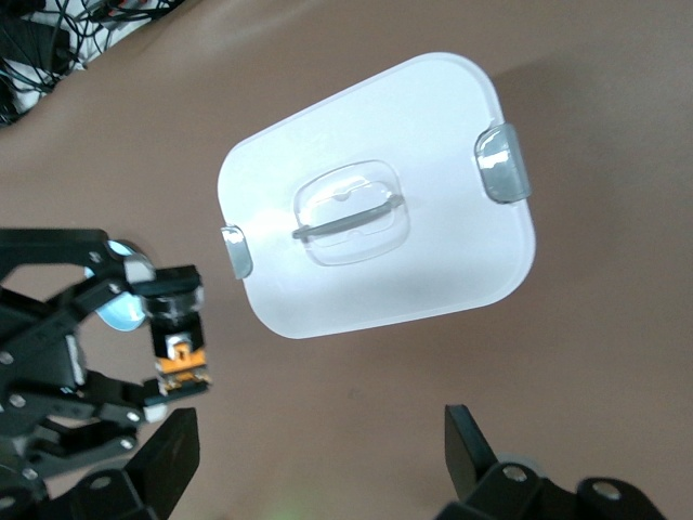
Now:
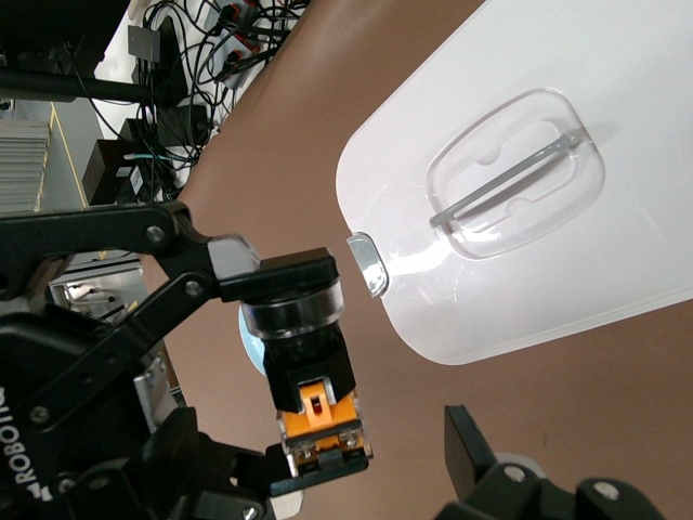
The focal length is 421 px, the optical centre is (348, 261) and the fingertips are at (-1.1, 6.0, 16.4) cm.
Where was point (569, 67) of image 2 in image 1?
[400, 153]
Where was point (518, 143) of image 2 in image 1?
[362, 193]
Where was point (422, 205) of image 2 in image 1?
[288, 217]
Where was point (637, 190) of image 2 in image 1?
[425, 244]
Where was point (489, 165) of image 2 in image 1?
[341, 202]
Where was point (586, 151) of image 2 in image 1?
[401, 211]
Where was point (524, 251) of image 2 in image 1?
[354, 267]
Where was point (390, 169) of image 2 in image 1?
[267, 182]
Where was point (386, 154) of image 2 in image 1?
[265, 169]
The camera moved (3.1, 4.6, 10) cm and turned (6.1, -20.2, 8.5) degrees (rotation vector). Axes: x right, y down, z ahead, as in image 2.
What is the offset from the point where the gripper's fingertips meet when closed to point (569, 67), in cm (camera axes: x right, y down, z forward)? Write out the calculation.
In image 1: (400, 153)
Lens distortion: small
With the camera's turn undone = (400, 153) rotated by (-6.1, 20.2, -8.5) degrees = (545, 172)
Shift in y = 172 - 67 = 105 px
Pixels from centre = 172 - 261 = -89 px
Depth = (focal length × move down - pixels from centre × move ahead) / shift = (421 × 4.6 - (-89) × 10) / 105 = (1936.6 - (-890)) / 105 = 2826.6 / 105 = 26.9 cm
Right of the camera ≈ 14.2 cm
Down from the camera ≈ -12.6 cm
Offset = (right, down, depth) - fingertips = (14.2, -12.6, 26.9) - (-1.1, 6.0, 16.4) = (15.3, -18.6, 10.5) cm
Is that point where the fingertips would close? no
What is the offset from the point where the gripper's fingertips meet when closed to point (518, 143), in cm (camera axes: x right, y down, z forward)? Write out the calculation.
In image 1: (362, 193)
Lens distortion: small
With the camera's turn undone = (362, 193) rotated by (-6.1, 20.2, -8.5) degrees = (509, 222)
Shift in y = 222 - 143 = 79 px
Pixels from centre = 222 - 261 = -39 px
Depth = (focal length × move down - pixels from centre × move ahead) / shift = (421 × 4.6 - (-39) × 10) / 79 = (1936.6 - (-390)) / 79 = 2326.6 / 79 = 29.5 cm
Right of the camera ≈ 12.0 cm
Down from the camera ≈ -8.4 cm
Offset = (right, down, depth) - fingertips = (12.0, -8.4, 29.5) - (-1.1, 6.0, 16.4) = (13.1, -14.4, 13.1) cm
Is that point where the fingertips would close? no
